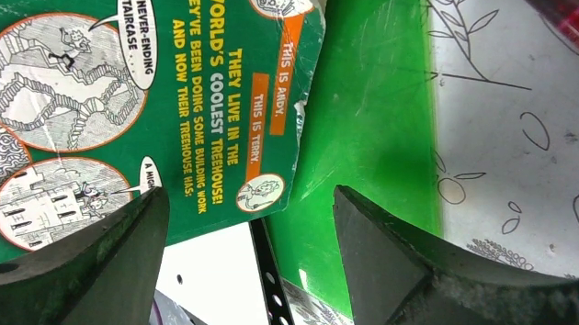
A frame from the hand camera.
<question>To keep clear of the book at 90,49, should the operator jog the gripper to the right or left, as seen in the camera image? Return JSON.</question>
<answer>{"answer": "right"}</answer>
<question>To remove the book at 90,49 from the shot by discarding one half, left or right, which half goes? Return JSON.</question>
<answer>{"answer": "left"}</answer>
